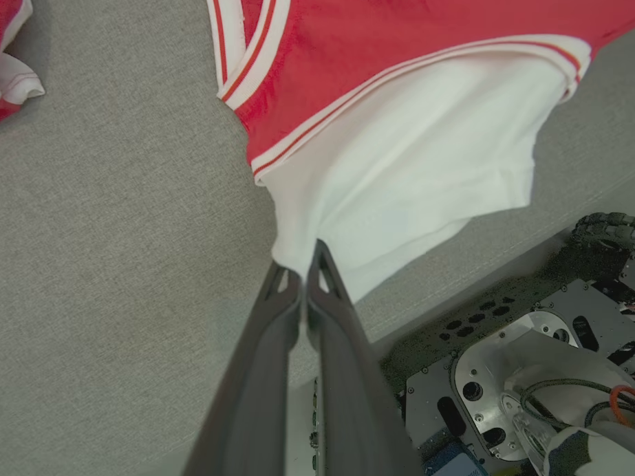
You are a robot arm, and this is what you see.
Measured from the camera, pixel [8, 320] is 22.7 centimetres away.
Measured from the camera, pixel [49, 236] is 22.4 centimetres away.
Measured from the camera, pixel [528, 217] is 28.0 centimetres away.
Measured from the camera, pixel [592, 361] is 39.7 centimetres away.
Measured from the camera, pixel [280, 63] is 22.0 centimetres away.
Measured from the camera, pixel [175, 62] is 22.3 centimetres away.
